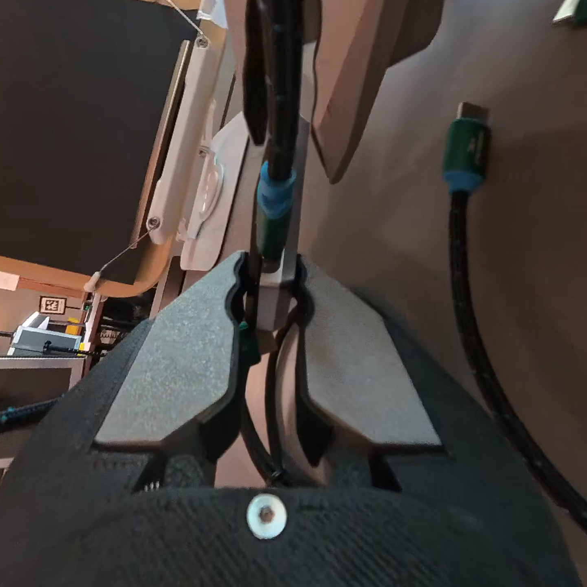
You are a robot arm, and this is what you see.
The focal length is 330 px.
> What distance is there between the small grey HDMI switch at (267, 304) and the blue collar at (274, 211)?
approximately 3.4 cm
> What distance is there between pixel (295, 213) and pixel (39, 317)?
approximately 293.2 cm
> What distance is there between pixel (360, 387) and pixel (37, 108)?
approximately 42.2 cm
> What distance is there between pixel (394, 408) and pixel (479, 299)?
approximately 9.5 cm
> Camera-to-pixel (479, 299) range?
approximately 14.6 cm
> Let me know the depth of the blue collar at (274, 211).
approximately 9.2 cm
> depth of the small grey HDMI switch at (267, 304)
approximately 11.3 cm
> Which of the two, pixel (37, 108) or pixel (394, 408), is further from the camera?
pixel (37, 108)
